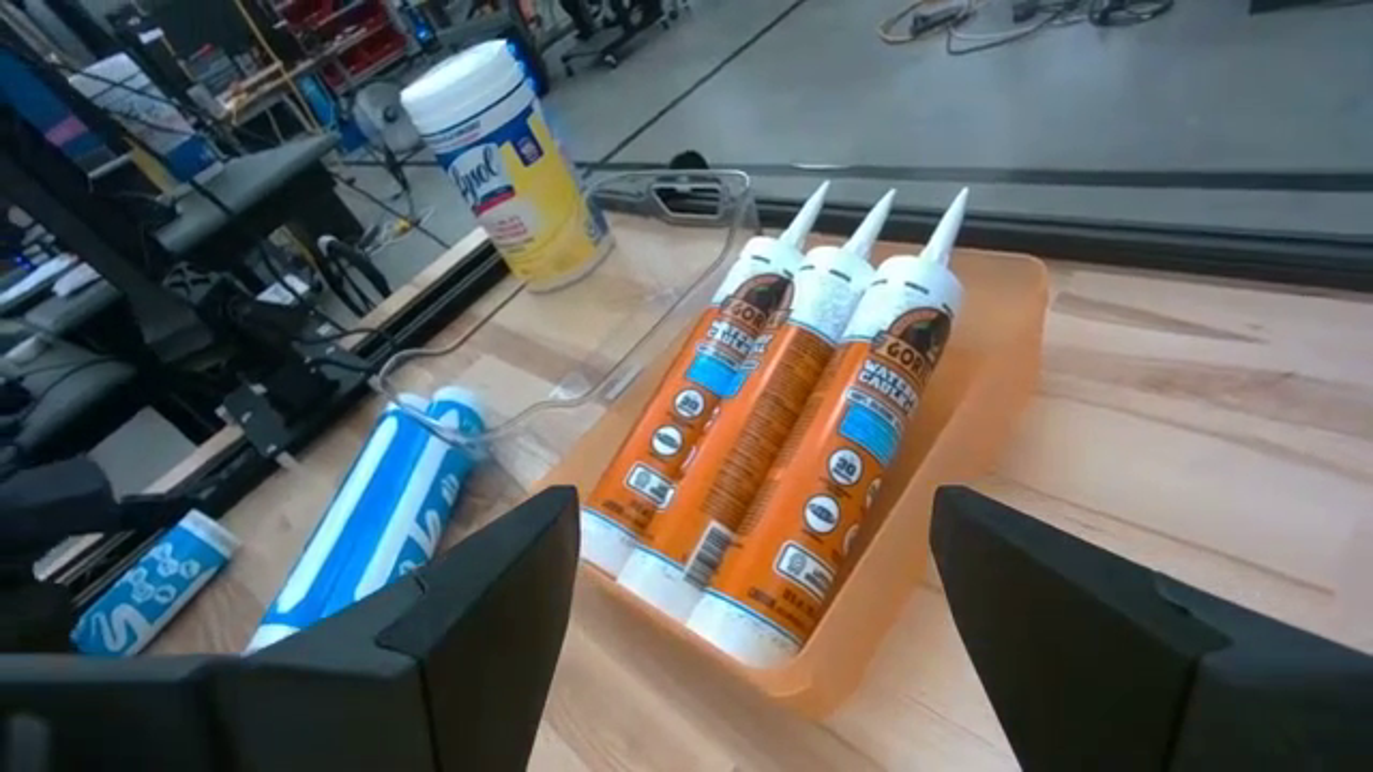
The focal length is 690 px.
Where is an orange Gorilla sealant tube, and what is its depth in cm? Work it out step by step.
Pixel: (674, 560)
Opposite edges: (742, 380), (800, 414)
Span in the image = sqrt((800 - 742)^2 + (414 - 380)^2) = 67 px
True span ≈ 3.4 cm
Distance from the camera = focal length * true span / span in the image = 690 * 3.4 / 67 = 35.0 cm
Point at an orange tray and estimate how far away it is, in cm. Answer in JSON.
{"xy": [983, 382], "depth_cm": 30.8}
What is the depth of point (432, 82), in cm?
58.8
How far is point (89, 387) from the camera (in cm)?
94.3
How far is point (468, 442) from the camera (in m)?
0.508
